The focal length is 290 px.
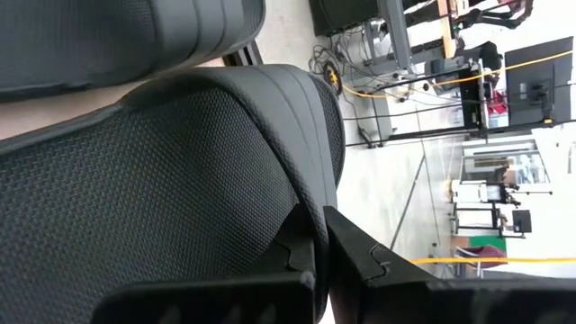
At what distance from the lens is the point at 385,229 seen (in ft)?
9.928

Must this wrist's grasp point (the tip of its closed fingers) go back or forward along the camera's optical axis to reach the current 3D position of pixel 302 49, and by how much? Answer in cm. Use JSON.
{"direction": "forward", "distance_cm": 186.3}

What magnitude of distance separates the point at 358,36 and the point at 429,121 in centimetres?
178.6

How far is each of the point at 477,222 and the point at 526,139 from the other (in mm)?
1691

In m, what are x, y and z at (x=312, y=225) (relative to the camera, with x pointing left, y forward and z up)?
(-0.007, 0.085, -0.017)

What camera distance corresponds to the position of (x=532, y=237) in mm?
4698

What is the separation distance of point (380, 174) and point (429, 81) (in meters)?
1.002

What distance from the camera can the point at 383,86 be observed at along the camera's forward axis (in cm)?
275.7

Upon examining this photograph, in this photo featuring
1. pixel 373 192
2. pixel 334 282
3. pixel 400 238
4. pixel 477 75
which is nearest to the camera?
pixel 334 282

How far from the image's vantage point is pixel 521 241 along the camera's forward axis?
4767 mm

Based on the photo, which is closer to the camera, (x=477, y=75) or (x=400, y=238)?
(x=477, y=75)

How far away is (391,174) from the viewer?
328.2cm

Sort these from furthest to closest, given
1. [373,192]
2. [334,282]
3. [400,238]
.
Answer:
[400,238]
[373,192]
[334,282]

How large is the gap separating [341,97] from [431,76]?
31.22 inches

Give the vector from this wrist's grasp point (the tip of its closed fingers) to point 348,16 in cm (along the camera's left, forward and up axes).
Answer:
(-40.1, 192.3, 106.3)

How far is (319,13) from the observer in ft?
6.966

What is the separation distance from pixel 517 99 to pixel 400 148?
5.117 ft

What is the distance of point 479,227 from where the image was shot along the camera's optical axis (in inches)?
207.58

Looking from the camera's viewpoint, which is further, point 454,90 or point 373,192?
point 373,192

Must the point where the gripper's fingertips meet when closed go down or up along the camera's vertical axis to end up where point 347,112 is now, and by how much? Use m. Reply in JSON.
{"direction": "up", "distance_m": 0.469}

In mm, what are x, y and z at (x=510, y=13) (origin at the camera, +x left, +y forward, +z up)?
(-1640, 2146, 1128)

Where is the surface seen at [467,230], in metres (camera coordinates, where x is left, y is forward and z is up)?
(-3.300, 5.382, -1.213)

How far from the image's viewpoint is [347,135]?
8.031 ft

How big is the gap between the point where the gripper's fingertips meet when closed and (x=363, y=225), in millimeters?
2605

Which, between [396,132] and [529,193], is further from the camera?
[529,193]

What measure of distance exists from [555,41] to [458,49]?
0.575m

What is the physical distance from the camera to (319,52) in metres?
2.159
